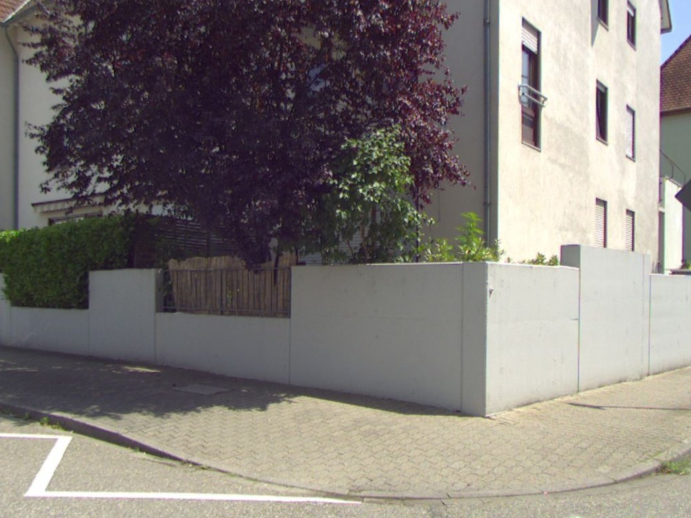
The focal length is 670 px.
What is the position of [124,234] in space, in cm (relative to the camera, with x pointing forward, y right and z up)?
(1161, -392, 43)

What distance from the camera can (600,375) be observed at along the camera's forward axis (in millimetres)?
10129

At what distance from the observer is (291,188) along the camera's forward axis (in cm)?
784

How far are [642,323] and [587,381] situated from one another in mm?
2362

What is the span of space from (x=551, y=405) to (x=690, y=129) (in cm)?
2890

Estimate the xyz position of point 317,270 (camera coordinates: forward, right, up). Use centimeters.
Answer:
(920, -39, -16)

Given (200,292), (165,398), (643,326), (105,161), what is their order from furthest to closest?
(643,326) > (200,292) > (105,161) > (165,398)

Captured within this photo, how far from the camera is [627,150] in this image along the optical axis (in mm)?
18188

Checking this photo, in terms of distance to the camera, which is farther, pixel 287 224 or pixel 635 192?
pixel 635 192

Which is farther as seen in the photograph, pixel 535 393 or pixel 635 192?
pixel 635 192

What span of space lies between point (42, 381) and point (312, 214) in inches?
182

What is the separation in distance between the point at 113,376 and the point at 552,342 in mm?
6172

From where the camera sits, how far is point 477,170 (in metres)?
11.9

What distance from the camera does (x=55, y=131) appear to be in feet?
30.5

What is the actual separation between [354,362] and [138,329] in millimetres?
4584

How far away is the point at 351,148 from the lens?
8.07 meters

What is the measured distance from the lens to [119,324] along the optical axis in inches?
462

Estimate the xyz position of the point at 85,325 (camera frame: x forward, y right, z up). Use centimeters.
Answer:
(1233, -497, -122)

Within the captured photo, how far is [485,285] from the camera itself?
7769 millimetres

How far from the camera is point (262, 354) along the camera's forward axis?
968 cm

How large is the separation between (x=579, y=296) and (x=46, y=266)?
9689 millimetres

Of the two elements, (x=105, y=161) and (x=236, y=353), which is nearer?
(x=105, y=161)

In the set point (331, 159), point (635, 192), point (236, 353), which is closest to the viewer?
point (331, 159)
